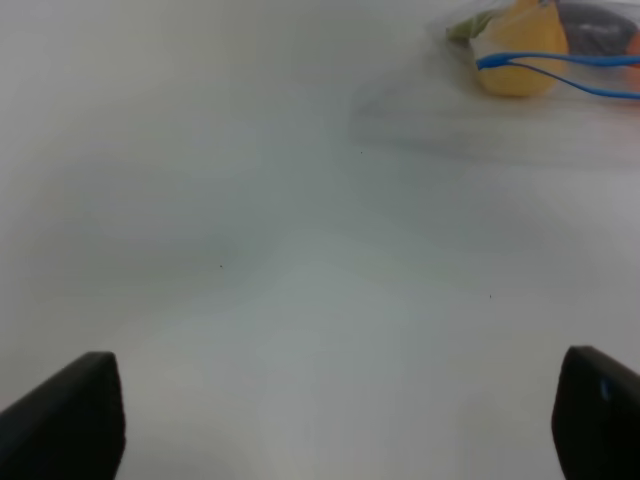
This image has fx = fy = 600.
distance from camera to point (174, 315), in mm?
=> 413 mm
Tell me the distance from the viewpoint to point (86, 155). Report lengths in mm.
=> 497 mm
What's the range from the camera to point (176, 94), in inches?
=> 21.6 in
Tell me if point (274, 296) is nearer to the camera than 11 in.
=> nope
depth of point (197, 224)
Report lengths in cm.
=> 46.1 cm
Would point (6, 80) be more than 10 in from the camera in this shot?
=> yep
